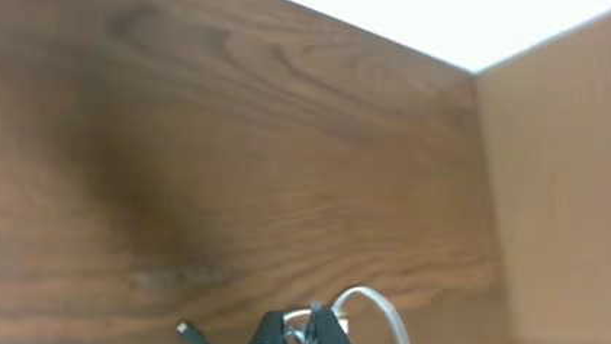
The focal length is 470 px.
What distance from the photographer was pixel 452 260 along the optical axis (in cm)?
62.3

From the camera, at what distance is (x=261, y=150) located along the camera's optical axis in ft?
1.540

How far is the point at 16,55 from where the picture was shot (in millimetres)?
346

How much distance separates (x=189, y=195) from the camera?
40.7 cm

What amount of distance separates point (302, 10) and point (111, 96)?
263 mm

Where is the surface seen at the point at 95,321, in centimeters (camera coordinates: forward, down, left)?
(33.5, 11.0, 15.5)

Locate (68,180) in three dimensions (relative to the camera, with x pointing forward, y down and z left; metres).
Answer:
(0.347, 0.007, 0.179)

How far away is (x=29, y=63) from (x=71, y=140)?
6.5 cm

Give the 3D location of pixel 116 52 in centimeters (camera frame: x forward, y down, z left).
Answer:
(39.7, -10.1, 16.1)

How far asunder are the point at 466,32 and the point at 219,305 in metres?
0.492

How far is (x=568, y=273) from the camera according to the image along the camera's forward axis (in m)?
0.624

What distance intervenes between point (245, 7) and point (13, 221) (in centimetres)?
31.1

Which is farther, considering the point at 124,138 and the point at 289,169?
the point at 289,169

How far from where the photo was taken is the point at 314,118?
52.6 centimetres

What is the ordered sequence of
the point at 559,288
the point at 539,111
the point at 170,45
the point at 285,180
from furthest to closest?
the point at 539,111
the point at 559,288
the point at 285,180
the point at 170,45

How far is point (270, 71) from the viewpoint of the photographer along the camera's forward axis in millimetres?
503

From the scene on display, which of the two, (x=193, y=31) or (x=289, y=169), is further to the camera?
(x=289, y=169)

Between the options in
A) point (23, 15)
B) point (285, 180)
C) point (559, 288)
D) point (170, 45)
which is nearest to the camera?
point (23, 15)

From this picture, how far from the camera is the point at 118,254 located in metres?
0.357

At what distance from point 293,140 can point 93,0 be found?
0.742ft

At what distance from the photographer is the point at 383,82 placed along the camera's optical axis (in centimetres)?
62.3

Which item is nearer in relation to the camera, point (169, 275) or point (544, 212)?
point (169, 275)

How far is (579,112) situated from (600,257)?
19.0 cm
